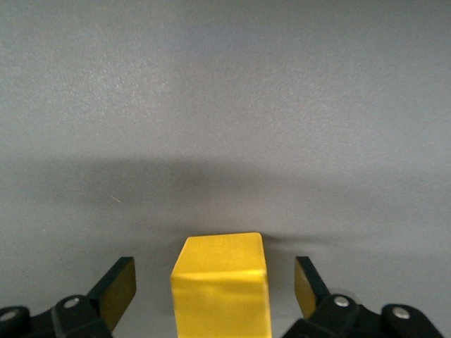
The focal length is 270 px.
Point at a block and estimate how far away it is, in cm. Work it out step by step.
Pixel: (222, 285)
Endpoints: (171, 291), (268, 284)
Apparent size = sqrt((268 - 171)^2 + (291 - 284)^2) = 97 px
Real size: about 4.6 cm
Depth = focal length * real size / apparent size = 270 * 4.6 / 97 = 12.8 cm
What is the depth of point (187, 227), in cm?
18.2
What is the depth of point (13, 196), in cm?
18.2
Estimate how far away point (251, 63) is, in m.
0.17
